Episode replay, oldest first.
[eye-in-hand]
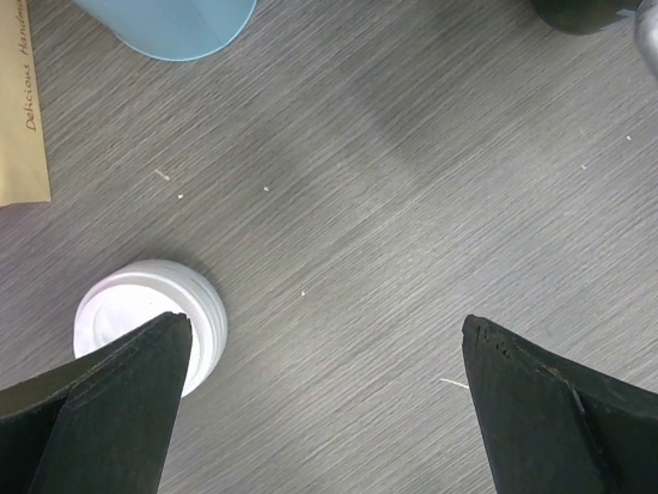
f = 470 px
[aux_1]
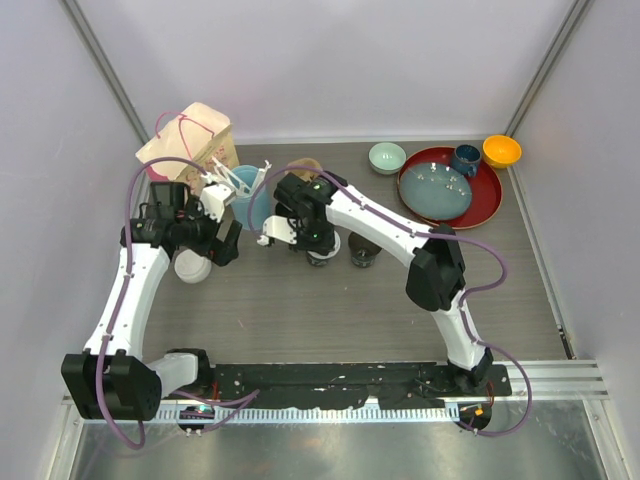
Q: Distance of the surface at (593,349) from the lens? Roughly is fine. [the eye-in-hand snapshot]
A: 0.32 meters
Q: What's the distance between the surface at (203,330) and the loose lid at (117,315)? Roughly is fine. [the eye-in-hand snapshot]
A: 0.05 meters
